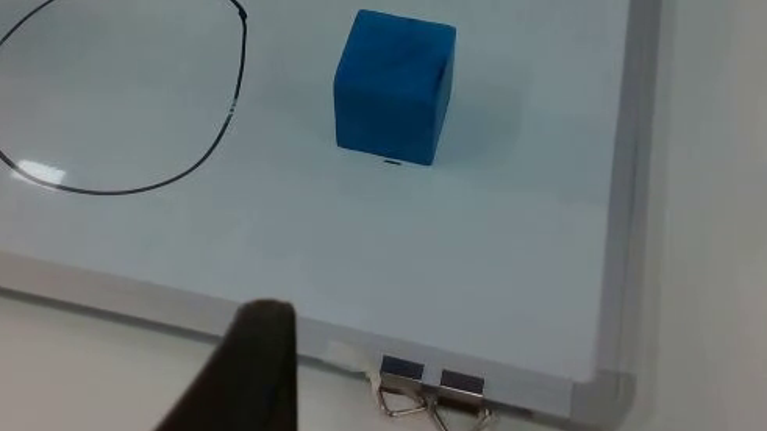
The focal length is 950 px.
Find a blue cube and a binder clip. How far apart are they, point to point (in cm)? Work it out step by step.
Blue cube: at (395, 86), depth ≈ 42.2 cm
Binder clip: at (431, 403), depth ≈ 38.2 cm
Difference in the image plane ≈ 12.9 cm
Depth difference = 42.2 − 38.2 = 4.0 cm
Straight-line distance = √(difference in the image plane² + depth difference²) = √(12.9² + 4.0²) = 13.5 cm
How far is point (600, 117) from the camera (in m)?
0.470
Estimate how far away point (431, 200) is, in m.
0.442
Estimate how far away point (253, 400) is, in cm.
9.2
